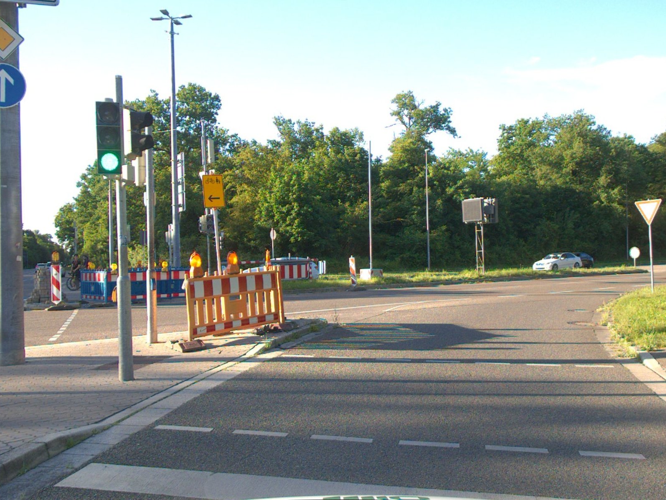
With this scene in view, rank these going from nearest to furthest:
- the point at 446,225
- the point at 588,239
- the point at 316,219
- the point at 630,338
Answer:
the point at 630,338 < the point at 316,219 < the point at 446,225 < the point at 588,239

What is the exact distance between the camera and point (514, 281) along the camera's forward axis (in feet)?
102

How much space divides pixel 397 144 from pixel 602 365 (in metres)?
60.0

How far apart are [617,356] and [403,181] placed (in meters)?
58.8

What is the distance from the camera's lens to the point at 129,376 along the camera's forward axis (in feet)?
26.3

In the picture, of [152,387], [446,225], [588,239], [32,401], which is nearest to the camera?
[32,401]

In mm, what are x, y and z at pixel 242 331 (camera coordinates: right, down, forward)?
(-1638, 1394, 12125)

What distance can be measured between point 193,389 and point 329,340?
423 centimetres

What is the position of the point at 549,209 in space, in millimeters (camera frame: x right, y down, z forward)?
(24073, -4264, 74569)

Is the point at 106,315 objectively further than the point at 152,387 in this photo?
Yes

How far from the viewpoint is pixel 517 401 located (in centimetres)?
701

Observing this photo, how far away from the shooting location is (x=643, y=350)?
31.9 ft

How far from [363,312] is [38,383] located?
9.68 meters

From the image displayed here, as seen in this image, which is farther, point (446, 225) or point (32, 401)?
point (446, 225)

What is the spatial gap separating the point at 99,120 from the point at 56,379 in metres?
3.01

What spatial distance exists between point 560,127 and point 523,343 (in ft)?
237

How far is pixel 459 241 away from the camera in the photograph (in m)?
64.2

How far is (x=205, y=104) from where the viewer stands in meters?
72.1

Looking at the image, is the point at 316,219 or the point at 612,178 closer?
the point at 316,219

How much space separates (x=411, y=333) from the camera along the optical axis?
1258cm

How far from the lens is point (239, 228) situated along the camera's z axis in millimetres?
60324

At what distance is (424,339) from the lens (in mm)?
11522

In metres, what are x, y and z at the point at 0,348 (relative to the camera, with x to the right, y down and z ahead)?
(-5.60, 1.57, 11.40)
